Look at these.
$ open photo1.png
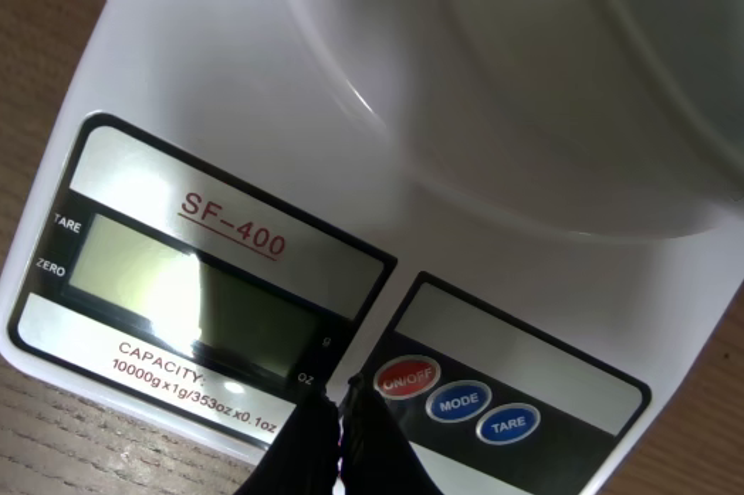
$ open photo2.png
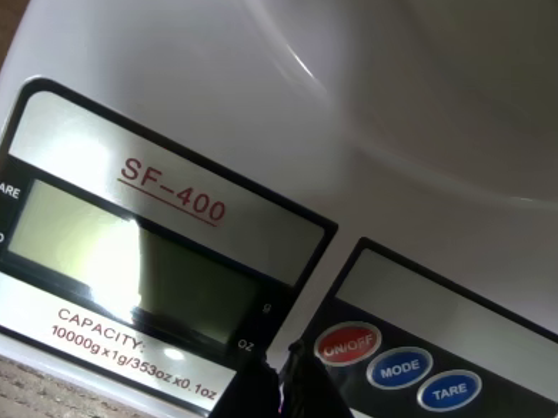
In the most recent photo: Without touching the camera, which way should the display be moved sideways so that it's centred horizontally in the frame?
right

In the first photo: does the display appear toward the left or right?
left

